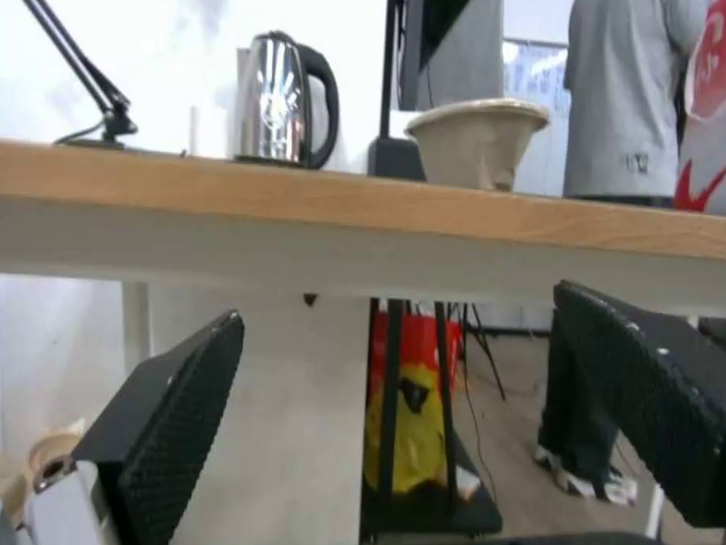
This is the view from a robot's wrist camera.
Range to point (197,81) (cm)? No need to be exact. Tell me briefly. Around 82 cm.
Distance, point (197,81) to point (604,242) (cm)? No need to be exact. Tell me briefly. Best guess: 84 cm.
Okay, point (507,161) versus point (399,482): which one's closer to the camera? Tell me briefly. Point (507,161) is nearer.
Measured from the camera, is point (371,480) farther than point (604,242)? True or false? true
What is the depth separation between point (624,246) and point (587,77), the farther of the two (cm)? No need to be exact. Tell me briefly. Something like 106 cm.
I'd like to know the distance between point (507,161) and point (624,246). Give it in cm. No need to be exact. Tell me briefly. 17 cm or so.
